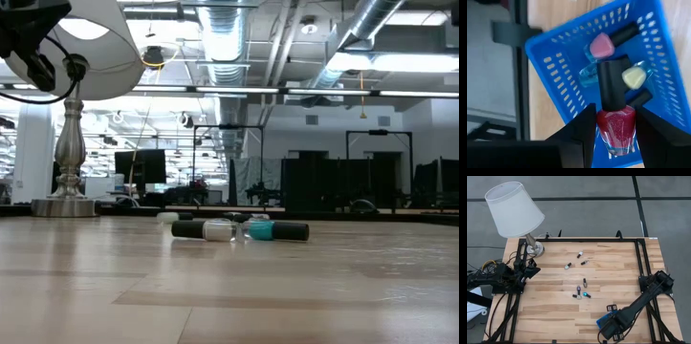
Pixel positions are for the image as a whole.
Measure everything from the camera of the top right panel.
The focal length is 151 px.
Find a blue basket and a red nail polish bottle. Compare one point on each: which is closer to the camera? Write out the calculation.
Blue basket: at (552, 70), depth ≈ 14.9 cm
Red nail polish bottle: at (616, 129), depth ≈ 8.6 cm
Depths: 8.6 < 14.9
Closer to the camera: red nail polish bottle
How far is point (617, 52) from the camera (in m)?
0.18
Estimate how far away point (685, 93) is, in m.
0.13
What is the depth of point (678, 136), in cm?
6.3
